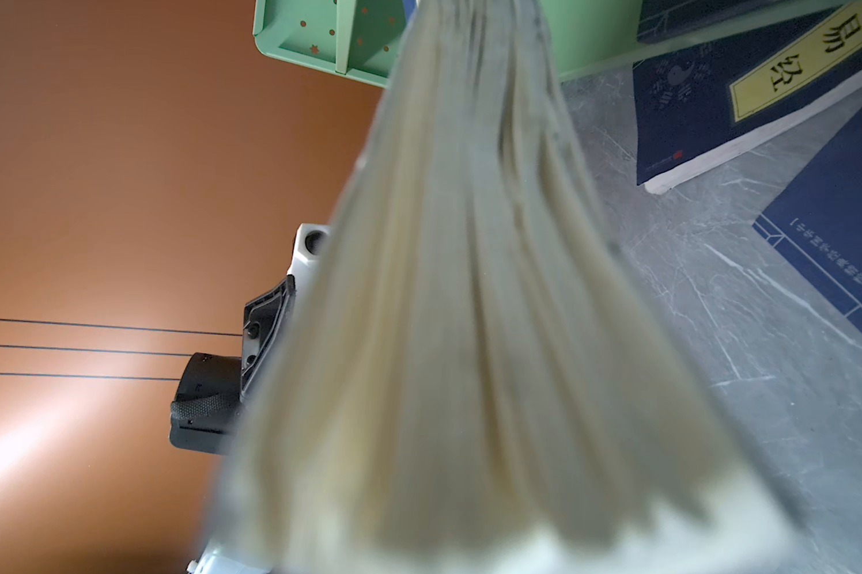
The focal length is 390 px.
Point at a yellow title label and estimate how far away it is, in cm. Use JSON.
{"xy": [861, 19], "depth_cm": 20.5}
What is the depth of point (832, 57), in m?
0.216
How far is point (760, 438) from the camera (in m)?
0.234
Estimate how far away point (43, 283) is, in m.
0.577
